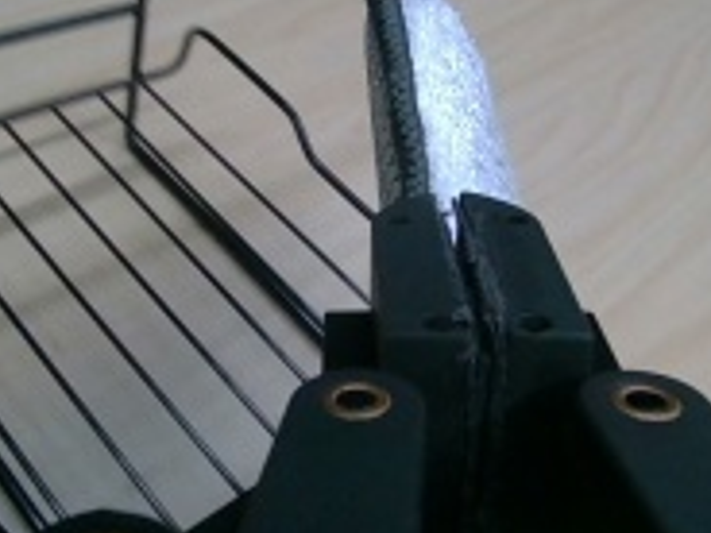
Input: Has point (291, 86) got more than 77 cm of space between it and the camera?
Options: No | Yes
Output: No
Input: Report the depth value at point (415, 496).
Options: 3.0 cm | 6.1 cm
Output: 6.1 cm
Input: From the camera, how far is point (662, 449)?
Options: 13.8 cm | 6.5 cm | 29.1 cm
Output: 6.5 cm
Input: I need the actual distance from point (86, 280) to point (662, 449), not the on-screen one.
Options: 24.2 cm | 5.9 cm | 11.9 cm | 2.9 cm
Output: 24.2 cm
